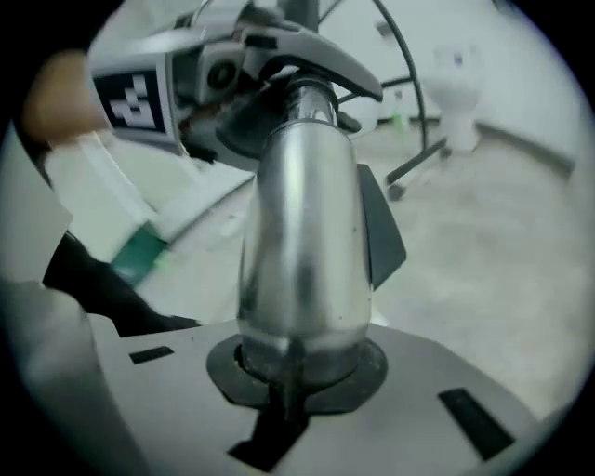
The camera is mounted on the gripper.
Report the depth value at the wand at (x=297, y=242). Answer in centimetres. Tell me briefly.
In camera coordinates, the wand at (x=297, y=242) has a depth of 6.1 cm.

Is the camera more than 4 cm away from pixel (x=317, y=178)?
yes

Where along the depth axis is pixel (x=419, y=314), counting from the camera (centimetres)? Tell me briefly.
Along the camera's viewing axis, pixel (x=419, y=314) is 22.6 cm out.

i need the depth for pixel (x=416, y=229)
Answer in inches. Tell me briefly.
Pixel (x=416, y=229) sits 14.1 in from the camera.

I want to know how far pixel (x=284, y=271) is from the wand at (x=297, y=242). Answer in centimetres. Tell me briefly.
Pixel (x=284, y=271) and the wand at (x=297, y=242) are 1.4 cm apart.

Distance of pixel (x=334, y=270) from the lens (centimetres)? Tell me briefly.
The camera is separated from pixel (x=334, y=270) by 6.0 cm.

